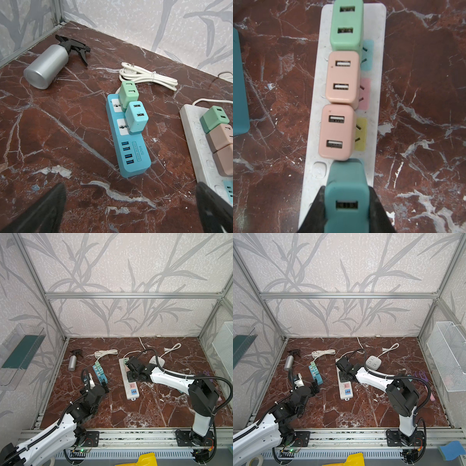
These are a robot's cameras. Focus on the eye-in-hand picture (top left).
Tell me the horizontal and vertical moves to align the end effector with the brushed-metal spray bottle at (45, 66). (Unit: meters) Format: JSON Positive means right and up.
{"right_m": -0.174, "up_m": 0.051}

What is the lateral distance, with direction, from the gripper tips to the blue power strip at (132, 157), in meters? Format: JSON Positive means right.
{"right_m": 0.005}

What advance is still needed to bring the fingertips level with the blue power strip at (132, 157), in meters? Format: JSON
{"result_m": 0.106}

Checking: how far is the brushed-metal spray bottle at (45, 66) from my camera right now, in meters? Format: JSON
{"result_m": 0.273}

